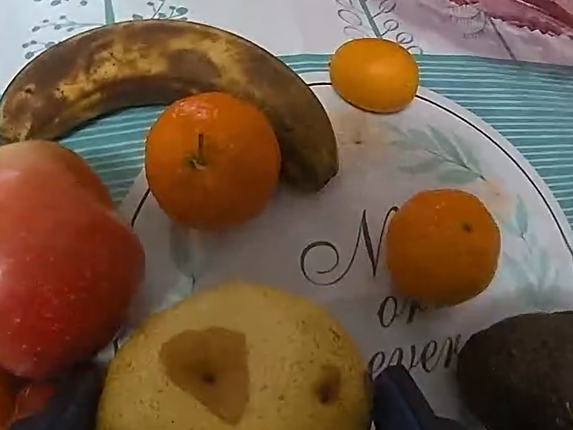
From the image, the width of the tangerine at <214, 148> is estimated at 4 cm.
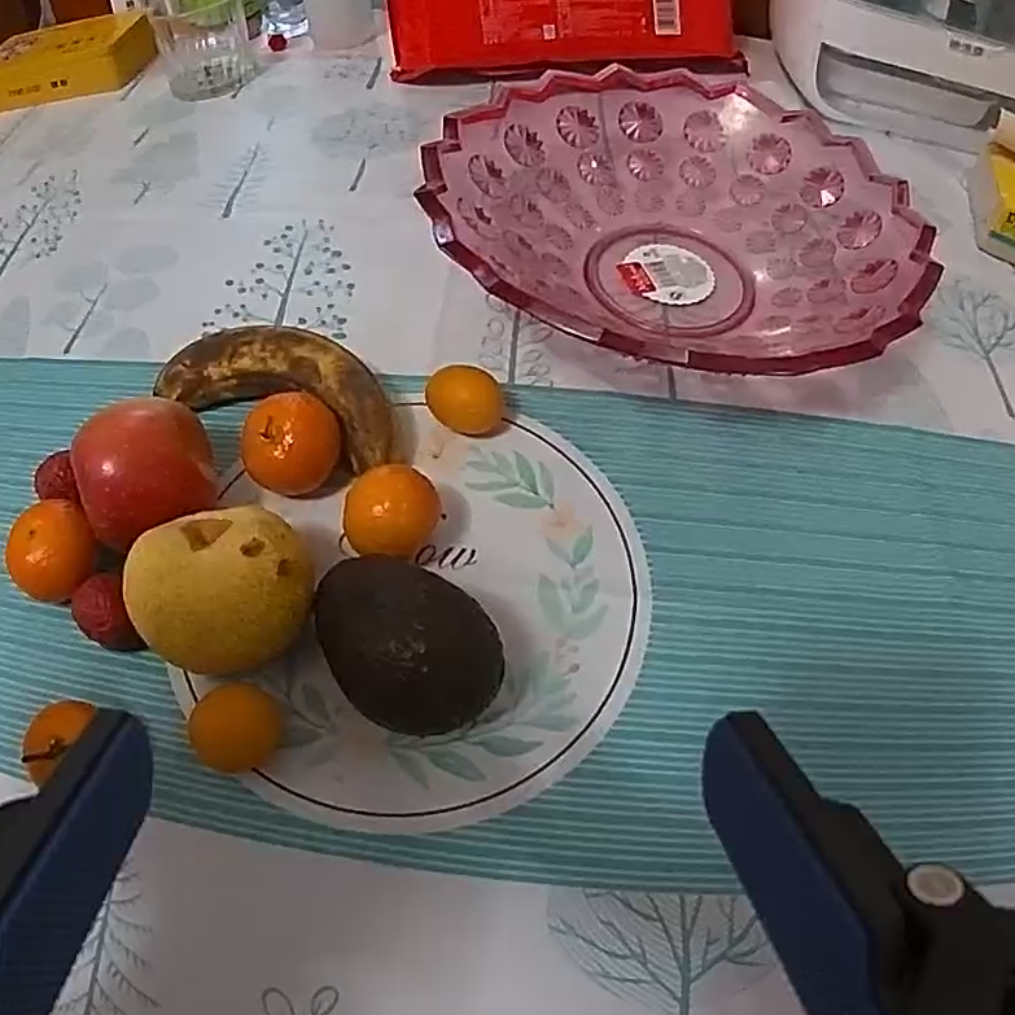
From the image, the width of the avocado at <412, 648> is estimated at 7 cm.
